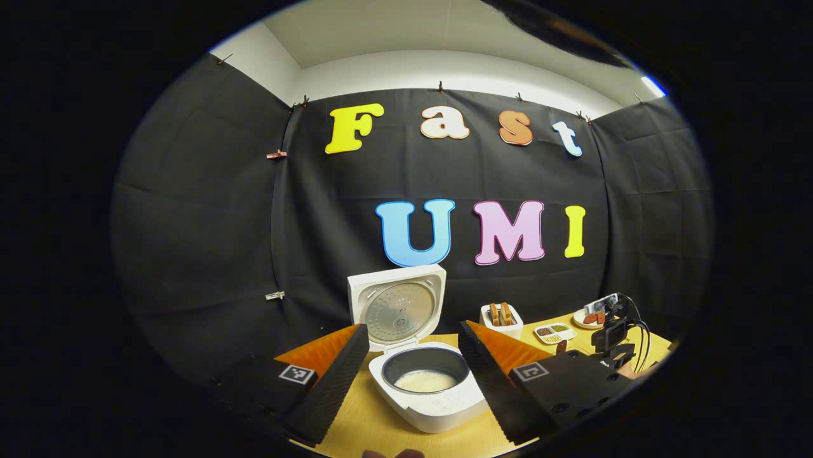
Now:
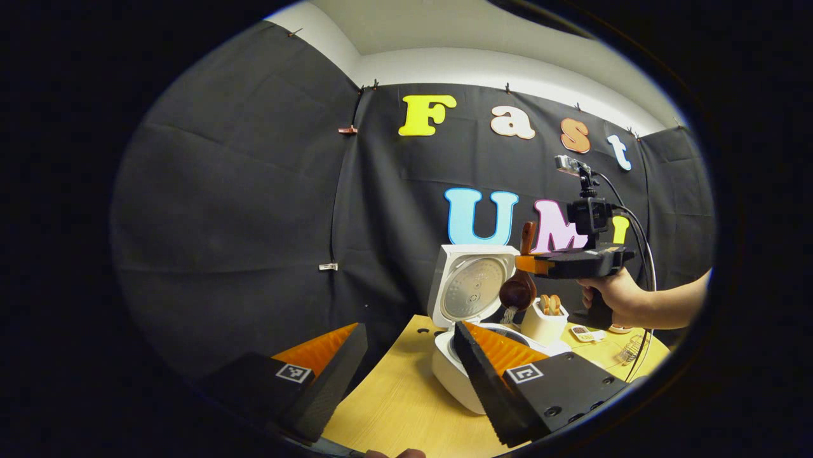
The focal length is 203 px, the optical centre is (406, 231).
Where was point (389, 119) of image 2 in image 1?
[317, 137]
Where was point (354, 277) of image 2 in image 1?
[302, 302]
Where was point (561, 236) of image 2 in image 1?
[508, 236]
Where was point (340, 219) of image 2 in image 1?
[278, 247]
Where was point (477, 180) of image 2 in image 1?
[409, 191]
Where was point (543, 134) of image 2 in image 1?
[478, 131]
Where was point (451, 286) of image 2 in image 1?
[369, 315]
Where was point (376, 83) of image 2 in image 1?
[306, 99]
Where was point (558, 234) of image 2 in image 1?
[504, 235]
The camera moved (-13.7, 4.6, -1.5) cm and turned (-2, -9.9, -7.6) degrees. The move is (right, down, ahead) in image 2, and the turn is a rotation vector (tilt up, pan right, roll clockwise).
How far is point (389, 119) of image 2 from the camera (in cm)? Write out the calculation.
Match in image 1: (317, 137)
Lens distortion: too large to triangulate
Estimated depth: about 92.1 cm
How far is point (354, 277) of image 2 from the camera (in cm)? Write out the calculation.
Match in image 1: (302, 302)
Lens distortion: too large to triangulate
Estimated depth: about 93.2 cm
